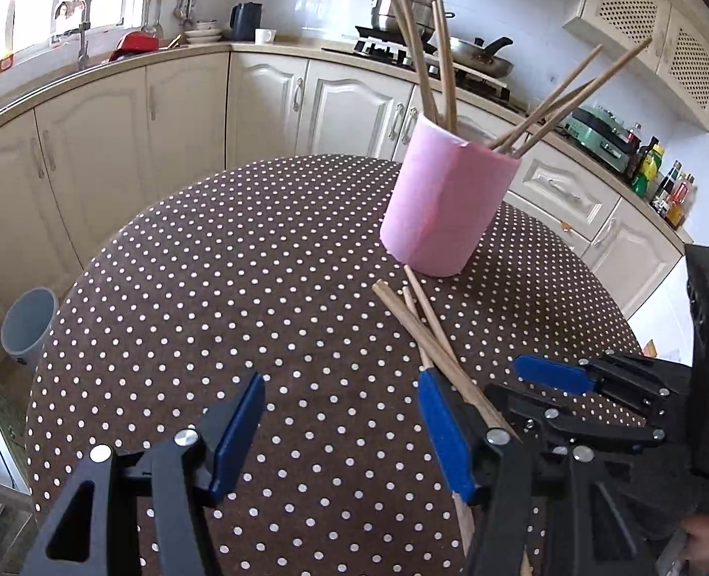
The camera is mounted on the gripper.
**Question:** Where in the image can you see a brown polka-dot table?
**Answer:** 247,313

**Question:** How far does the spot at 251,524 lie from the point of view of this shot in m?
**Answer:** 0.096

